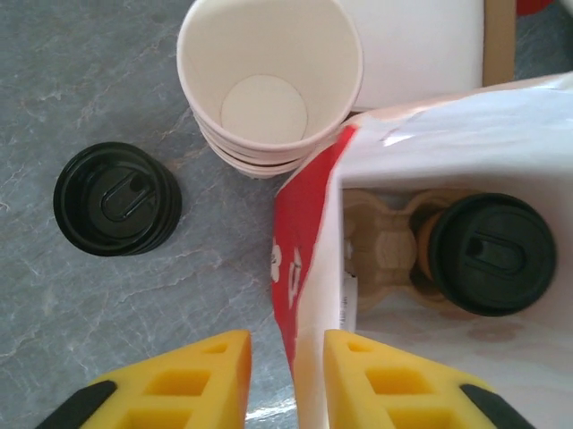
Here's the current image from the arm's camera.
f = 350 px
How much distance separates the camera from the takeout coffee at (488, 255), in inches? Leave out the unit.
9
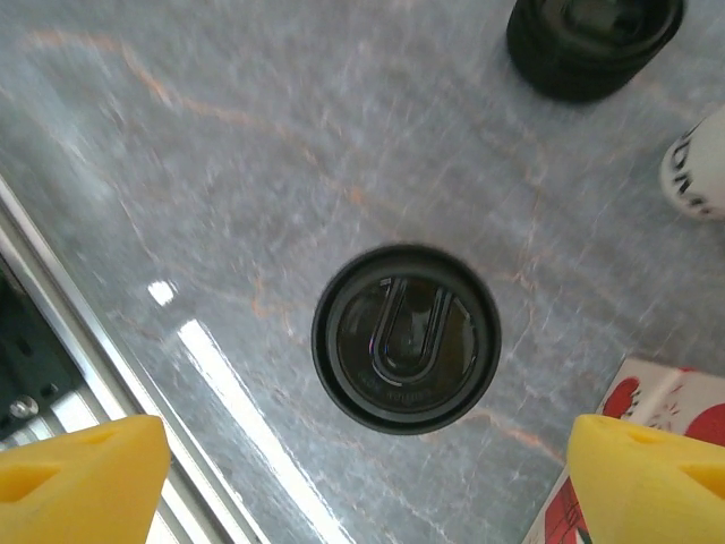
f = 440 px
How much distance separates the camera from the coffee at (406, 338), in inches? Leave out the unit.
8
